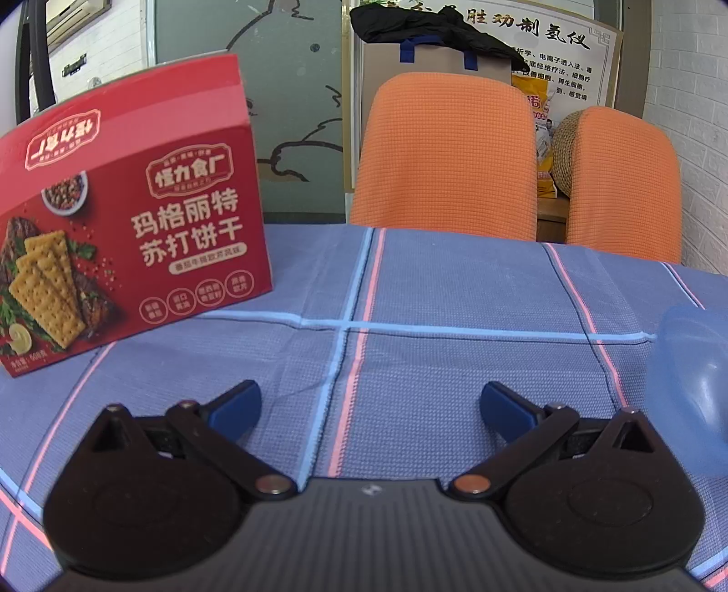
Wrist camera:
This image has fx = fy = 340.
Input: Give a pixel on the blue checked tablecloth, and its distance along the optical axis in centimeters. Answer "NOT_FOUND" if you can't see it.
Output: <454, 296>, 21.0 centimeters
